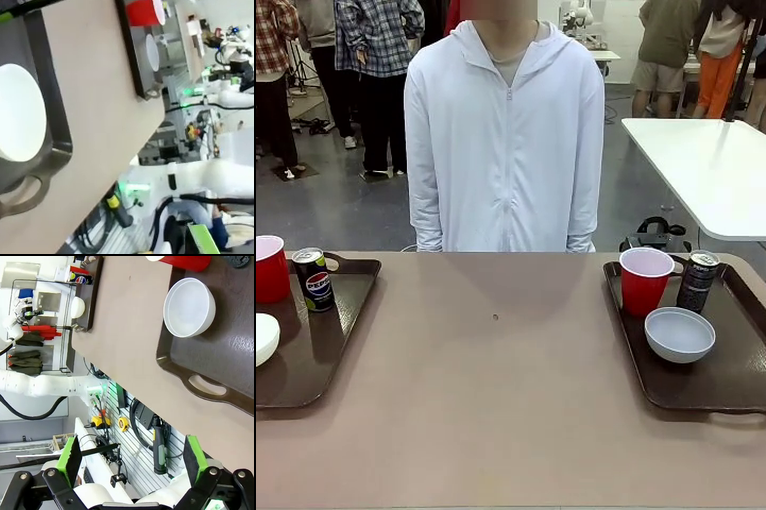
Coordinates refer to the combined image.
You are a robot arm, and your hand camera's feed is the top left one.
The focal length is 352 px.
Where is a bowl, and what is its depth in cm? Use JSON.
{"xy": [8, 112], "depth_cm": 38.5}
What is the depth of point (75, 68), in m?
0.680
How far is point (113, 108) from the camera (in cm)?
83.7
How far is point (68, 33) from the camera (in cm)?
67.8
